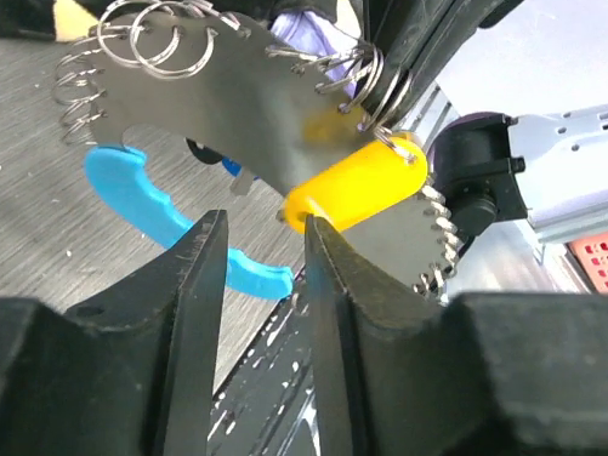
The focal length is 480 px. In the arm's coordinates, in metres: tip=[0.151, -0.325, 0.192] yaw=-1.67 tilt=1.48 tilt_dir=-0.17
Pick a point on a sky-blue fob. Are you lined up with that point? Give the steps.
Sky-blue fob: at (143, 195)
Spot straight below the gripper: (72, 331)
Gap right in the picture ≈ -0.020 m (measured parallel to the ground, though from here the point appears right of the landing spot)
Gap up in the picture ≈ 0.026 m
Picture right, in the arm's axes = (cos(yaw), sin(yaw)) = (cos(-1.67), sin(-1.67)) = (-0.099, -0.995)
Picture up, in the arm's axes = (-sin(yaw), cos(yaw)) = (0.995, -0.099)
Move = gap right · picture right + gap up · picture up = -0.020 · (-0.099, -0.995) + 0.026 · (0.995, -0.099) = (0.028, 0.017) m
Goal = tip + move = (0.151, -0.325) + (0.028, 0.017) = (0.179, -0.308) m
Length of the move = √(0.028² + 0.017²) = 0.033 m
Lined up (within 0.02 m)? 0.033 ≥ 0.02, so no
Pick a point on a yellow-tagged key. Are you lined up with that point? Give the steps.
Yellow-tagged key: at (356, 184)
Spot straight below the gripper: (72, 331)
Gap right in the picture ≈ 0.016 m
Gap up in the picture ≈ 0.009 m
Picture right, in the arm's axes = (cos(yaw), sin(yaw)) = (cos(-1.67), sin(-1.67)) = (-0.099, -0.995)
Picture up, in the arm's axes = (-sin(yaw), cos(yaw)) = (0.995, -0.099)
Move = gap right · picture right + gap up · picture up = 0.016 · (-0.099, -0.995) + 0.009 · (0.995, -0.099) = (0.007, -0.017) m
Goal = tip + move = (0.151, -0.325) + (0.007, -0.017) = (0.158, -0.342) m
Length of the move = √(0.007² + (-0.017)²) = 0.018 m
Lined up (within 0.02 m)? 0.018 < 0.02, so yes
